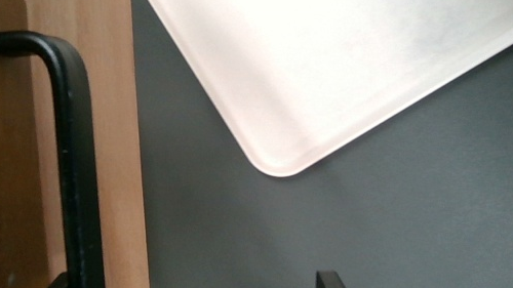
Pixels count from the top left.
lateral correction for the tray located at (328,10):
0.10 metres to the right
the tray located at (328,10) forward offset from the fingertips along the approach axis:
0.22 metres
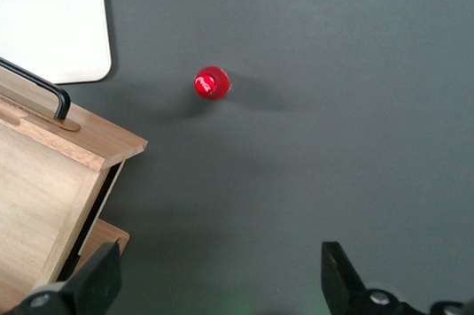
lateral correction for the drawer located at (12,175):
0.26 metres to the left
the drawer located at (12,175) forward offset from the fingertips along the approach axis:
0.24 metres
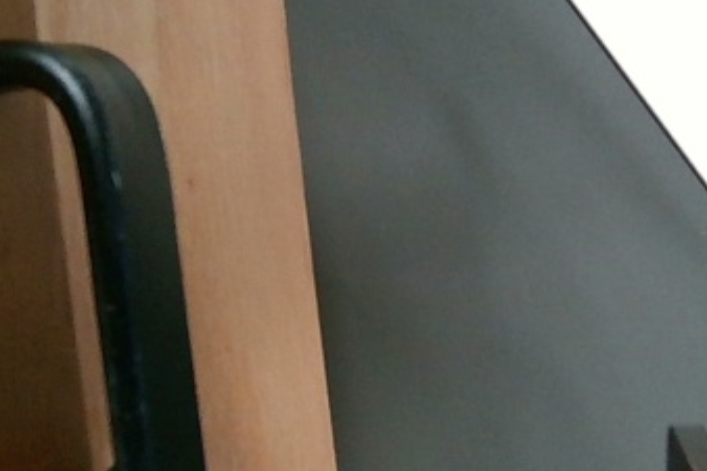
lateral correction for the handle located at (130,289):
0.04 metres to the left
